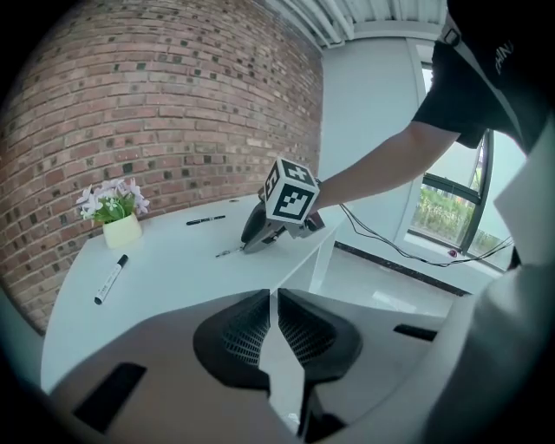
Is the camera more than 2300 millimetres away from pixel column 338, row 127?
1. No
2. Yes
1
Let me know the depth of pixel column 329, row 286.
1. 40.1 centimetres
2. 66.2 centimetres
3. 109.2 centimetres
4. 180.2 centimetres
3
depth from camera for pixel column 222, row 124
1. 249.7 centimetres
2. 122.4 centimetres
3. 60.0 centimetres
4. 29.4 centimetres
3
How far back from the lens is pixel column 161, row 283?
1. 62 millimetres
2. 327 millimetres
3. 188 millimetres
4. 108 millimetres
3
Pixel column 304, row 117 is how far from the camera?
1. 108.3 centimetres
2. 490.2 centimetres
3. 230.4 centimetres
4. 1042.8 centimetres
1
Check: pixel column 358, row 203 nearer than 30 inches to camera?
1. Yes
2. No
2
